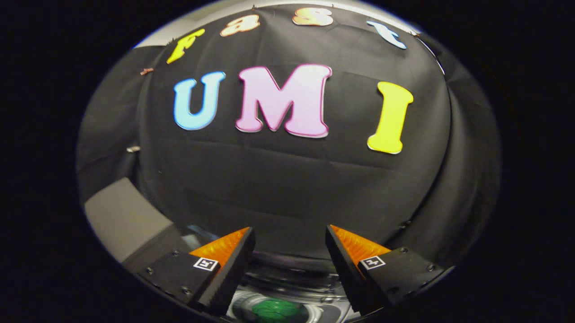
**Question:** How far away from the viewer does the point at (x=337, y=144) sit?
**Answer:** 49.1 cm

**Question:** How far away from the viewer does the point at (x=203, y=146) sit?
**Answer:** 59.9 cm

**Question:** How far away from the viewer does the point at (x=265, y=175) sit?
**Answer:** 59.1 cm

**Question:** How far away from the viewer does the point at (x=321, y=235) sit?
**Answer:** 65.4 cm

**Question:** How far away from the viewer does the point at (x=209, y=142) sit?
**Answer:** 58.8 cm

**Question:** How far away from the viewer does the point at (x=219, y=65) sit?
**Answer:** 43.9 cm

